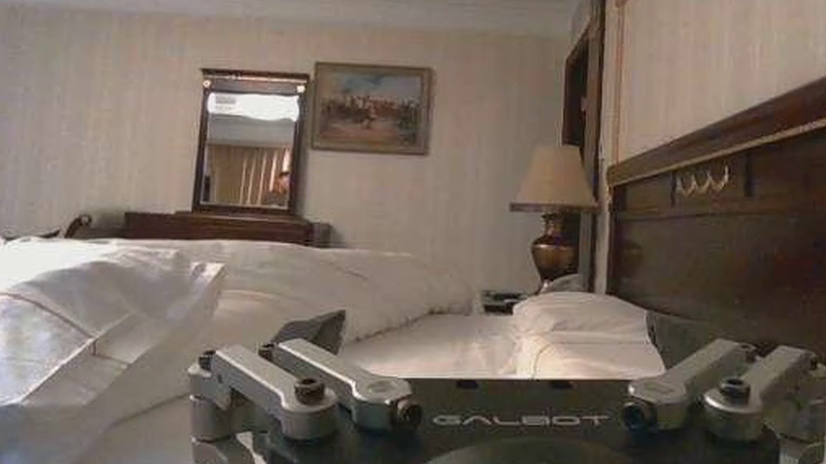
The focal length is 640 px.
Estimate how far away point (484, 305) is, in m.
2.495
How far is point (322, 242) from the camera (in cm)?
399.7
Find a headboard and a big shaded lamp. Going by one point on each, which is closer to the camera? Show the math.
Headboard: at (776, 226), depth ≈ 118.1 cm
Big shaded lamp: at (552, 189), depth ≈ 276.7 cm
Compare the depths: 118.1 < 276.7
Closer: headboard
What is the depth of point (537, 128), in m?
4.126
